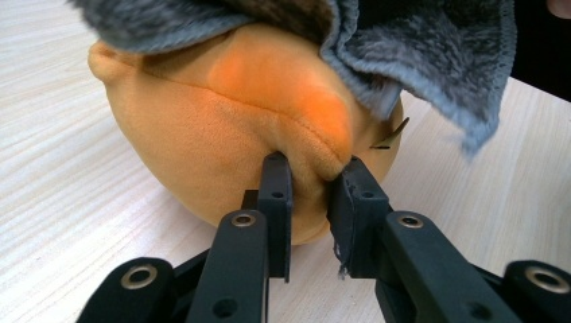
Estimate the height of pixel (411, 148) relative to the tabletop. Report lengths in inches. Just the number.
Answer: 0.0
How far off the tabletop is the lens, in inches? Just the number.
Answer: 6.1
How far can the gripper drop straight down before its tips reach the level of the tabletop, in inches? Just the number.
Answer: 2.6
